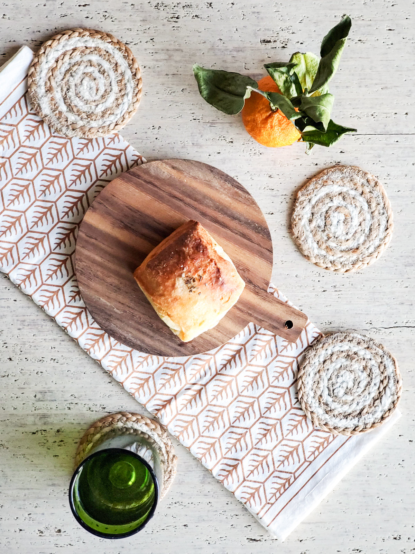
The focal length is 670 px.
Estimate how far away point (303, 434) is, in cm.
65.4
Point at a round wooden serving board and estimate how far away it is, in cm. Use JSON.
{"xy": [155, 221], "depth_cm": 62.1}
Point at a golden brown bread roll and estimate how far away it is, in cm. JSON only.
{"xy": [189, 281], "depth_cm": 58.0}
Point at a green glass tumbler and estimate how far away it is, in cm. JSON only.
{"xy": [113, 492], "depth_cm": 59.3}
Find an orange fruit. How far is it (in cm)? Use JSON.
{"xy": [268, 118], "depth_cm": 59.6}
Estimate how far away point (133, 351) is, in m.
0.640
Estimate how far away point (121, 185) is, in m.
0.616
